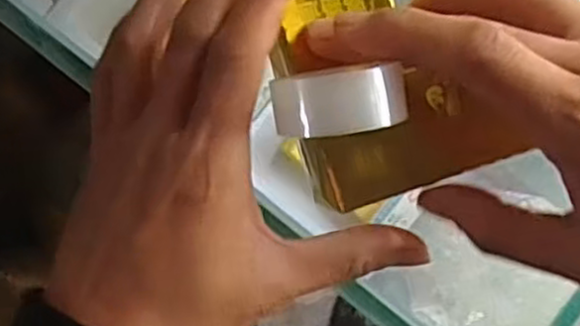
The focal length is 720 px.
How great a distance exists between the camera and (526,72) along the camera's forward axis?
22.1cm

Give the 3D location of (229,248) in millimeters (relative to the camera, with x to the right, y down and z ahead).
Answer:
(-21, 29, 247)

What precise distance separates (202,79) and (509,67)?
9.3 cm

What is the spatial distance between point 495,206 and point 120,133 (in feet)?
0.438

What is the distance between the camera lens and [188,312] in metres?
0.247

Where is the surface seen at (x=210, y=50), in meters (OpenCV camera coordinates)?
(-0.026, -0.037, 0.232)

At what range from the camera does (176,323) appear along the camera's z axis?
9.71 inches

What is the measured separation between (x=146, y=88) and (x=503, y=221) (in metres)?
0.130

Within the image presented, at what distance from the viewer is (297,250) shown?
0.257 m

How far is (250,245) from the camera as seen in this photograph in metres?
0.251

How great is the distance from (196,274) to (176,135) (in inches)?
1.89

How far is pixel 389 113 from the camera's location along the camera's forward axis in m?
0.234

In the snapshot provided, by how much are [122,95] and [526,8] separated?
14.1cm

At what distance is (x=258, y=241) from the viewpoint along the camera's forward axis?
0.829 ft

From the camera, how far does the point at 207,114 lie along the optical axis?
233mm

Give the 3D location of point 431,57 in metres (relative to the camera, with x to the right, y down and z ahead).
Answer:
(0.042, -0.032, 0.226)

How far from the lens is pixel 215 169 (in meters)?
0.234
